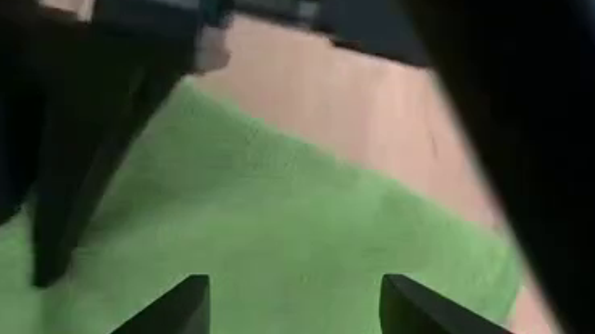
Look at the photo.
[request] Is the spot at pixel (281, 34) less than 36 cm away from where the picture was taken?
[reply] yes
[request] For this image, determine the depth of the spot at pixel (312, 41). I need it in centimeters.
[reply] 23.2 cm
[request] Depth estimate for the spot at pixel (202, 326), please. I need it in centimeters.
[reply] 8.9 cm
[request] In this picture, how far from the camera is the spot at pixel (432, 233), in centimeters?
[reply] 20.9 cm
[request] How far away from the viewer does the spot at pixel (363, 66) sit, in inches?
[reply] 9.3 in
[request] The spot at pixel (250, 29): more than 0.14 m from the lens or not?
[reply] yes
